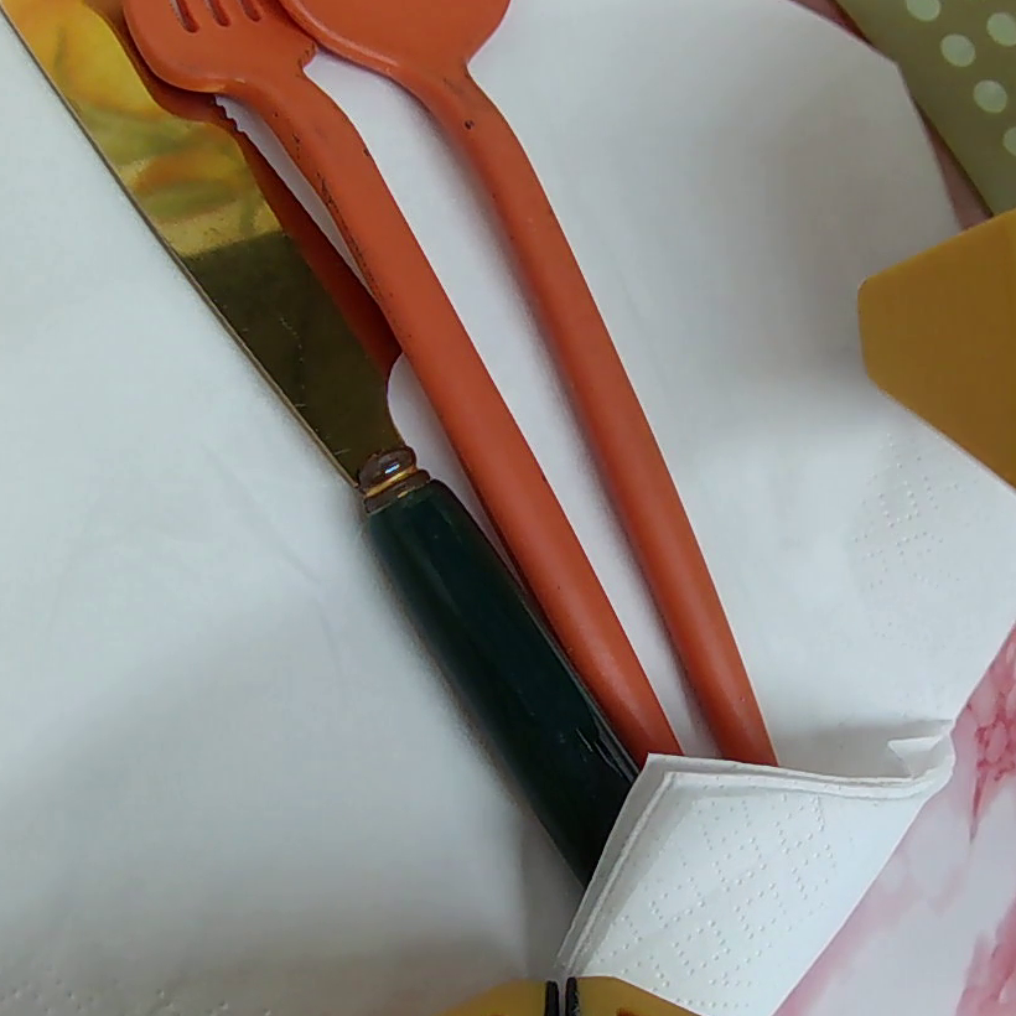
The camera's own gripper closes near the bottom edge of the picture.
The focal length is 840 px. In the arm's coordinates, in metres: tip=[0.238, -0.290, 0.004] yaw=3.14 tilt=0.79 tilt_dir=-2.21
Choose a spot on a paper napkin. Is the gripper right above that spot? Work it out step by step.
Paper napkin: at (36, 579)
Going straight down, the gripper lands at: (515, 980)
Offset right in the image: about -0.054 m
Offset up in the image: about 0.044 m
Image right, in the arm's axes = (cos(yaw), sin(yaw)) = (cos(3.14), sin(3.14)) = (-1.000, 0.002)
Image up, in the arm's axes = (-sin(yaw), cos(yaw)) = (-0.002, -1.000)
Move = offset right * image right + offset up * image up = -0.054 * (-1.000, 0.002) + 0.044 * (-0.002, -1.000) = (0.054, -0.044) m
Goal = tip + move = (0.238, -0.290) + (0.054, -0.044) = (0.292, -0.334) m
Length of the move = sqrt(0.054^2 + (-0.044)^2) = 0.070 m
Lined up (within 0.02 m)? 0.070 >= 0.02, so no
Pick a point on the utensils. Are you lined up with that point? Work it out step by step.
Utensils: at (504, 455)
Going straight down, the gripper lands at: (515, 980)
Offset right in the image: about -0.005 m
Offset up in the image: about 0.061 m
Image right, in the arm's axes = (cos(yaw), sin(yaw)) = (cos(3.14), sin(3.14)) = (-1.000, 0.002)
Image up, in the arm's axes = (-sin(yaw), cos(yaw)) = (-0.002, -1.000)
Move = offset right * image right + offset up * image up = -0.005 * (-1.000, 0.002) + 0.061 * (-0.002, -1.000) = (0.005, -0.061) m
Goal = tip + move = (0.238, -0.290) + (0.005, -0.061) = (0.243, -0.351) m
Length of the move = sqrt(0.005^2 + (-0.061)^2) = 0.061 m
Lined up (within 0.02 m)? 0.061 >= 0.02, so no
